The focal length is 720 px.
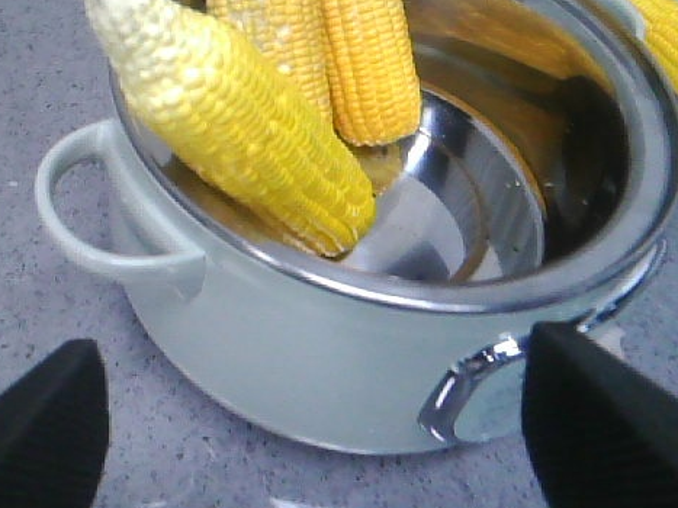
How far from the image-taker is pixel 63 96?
432 mm

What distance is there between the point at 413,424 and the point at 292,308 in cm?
7.4

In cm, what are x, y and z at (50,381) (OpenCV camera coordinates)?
(-4.0, 1.7, 10.0)

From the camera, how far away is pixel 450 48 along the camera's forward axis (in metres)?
0.388

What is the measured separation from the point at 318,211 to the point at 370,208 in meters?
0.043

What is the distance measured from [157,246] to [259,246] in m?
0.042

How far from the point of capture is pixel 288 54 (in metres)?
0.306

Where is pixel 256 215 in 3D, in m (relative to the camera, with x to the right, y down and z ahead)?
(-0.030, -0.014, 0.264)

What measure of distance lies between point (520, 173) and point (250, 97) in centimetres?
20.6

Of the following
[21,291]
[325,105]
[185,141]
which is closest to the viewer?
[185,141]

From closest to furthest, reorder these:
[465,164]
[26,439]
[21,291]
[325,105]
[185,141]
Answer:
[26,439], [185,141], [325,105], [21,291], [465,164]

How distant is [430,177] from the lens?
1.339 ft

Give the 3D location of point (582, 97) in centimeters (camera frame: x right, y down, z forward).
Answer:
(11.6, -7.4, 34.3)

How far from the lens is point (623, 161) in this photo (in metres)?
0.307

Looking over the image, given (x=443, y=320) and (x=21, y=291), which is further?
(x=21, y=291)

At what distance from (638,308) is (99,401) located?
362mm

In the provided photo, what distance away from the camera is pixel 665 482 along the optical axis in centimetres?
8.1

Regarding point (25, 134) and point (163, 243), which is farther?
point (25, 134)

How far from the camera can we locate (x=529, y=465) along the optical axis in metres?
0.347

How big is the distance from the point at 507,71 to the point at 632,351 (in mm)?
163

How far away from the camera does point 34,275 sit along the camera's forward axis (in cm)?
35.8

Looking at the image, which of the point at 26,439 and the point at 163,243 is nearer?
the point at 26,439

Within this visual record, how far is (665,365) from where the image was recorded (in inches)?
15.54
